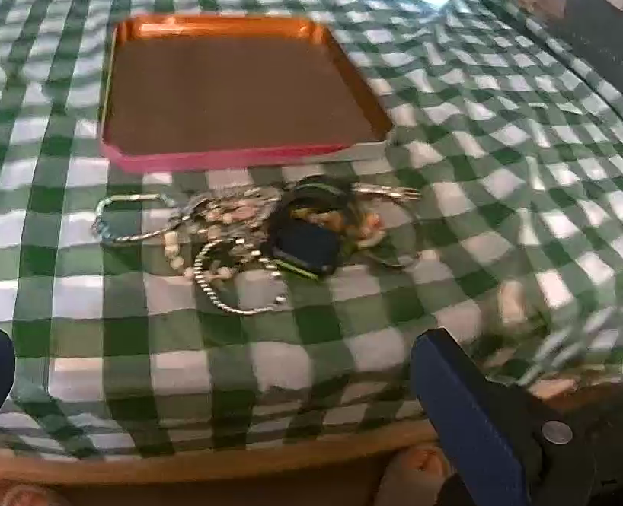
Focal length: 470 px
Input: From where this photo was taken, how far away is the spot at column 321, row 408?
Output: 12.2 in
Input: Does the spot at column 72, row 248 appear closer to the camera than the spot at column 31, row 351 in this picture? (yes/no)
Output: no
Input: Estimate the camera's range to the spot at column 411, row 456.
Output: 27.1 in
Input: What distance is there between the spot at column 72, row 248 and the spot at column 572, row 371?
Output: 18.6 in
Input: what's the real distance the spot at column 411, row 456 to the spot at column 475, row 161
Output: 19.0 in
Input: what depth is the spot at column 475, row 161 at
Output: 16.8 in
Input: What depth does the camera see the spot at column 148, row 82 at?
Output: 16.5 in
